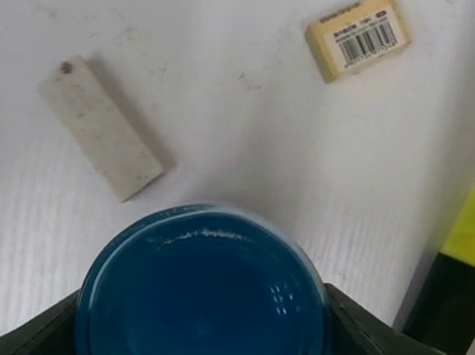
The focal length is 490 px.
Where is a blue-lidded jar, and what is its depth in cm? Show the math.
Pixel: (202, 336)
Opposite edges: (75, 330), (329, 330)
Apparent size = 329 - 75 = 254 px
Physical size ~ 6.3 cm
Distance from the camera = focal length * physical size / apparent size = 490 * 6.3 / 254 = 12.2 cm
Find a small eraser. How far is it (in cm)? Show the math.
Pixel: (71, 90)
Opposite edges: (56, 69), (143, 187)
Apparent size = sqrt((143 - 56)**2 + (187 - 69)**2) = 147 px
Physical size ~ 5.4 cm
Distance from the camera = focal length * physical size / apparent size = 490 * 5.4 / 147 = 18.0 cm
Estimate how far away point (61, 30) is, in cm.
18.8
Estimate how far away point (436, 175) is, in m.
0.196
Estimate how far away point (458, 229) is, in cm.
18.7
